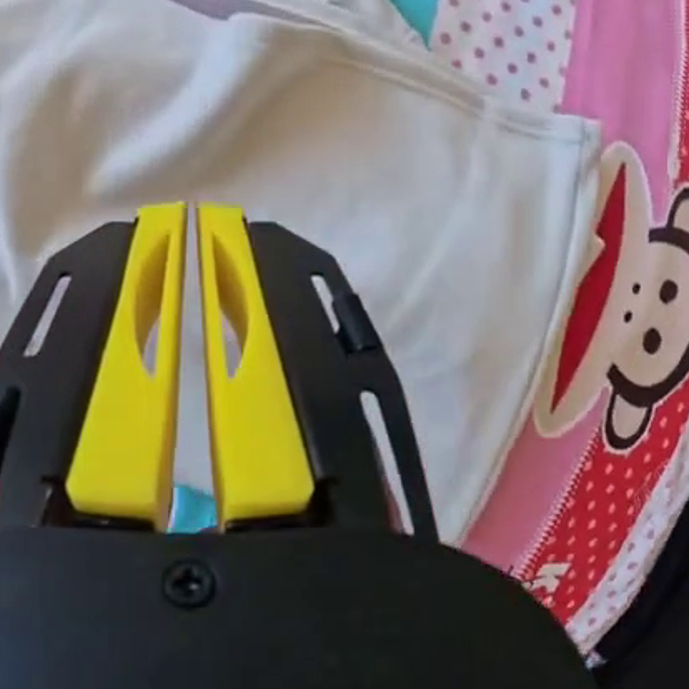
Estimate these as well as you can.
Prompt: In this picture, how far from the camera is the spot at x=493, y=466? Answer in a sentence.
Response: That's 12.1 in.

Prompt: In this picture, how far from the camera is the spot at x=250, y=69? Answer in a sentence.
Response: That's 8.7 in.

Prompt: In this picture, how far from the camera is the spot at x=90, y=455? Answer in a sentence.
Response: That's 2.4 in.

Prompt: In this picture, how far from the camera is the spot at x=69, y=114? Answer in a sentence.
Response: That's 8.3 in.

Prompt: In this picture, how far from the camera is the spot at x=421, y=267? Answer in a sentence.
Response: That's 10.7 in.

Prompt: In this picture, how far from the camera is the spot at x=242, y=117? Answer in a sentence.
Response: That's 9.2 in.

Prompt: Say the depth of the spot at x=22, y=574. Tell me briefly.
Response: Around 1.7 in.

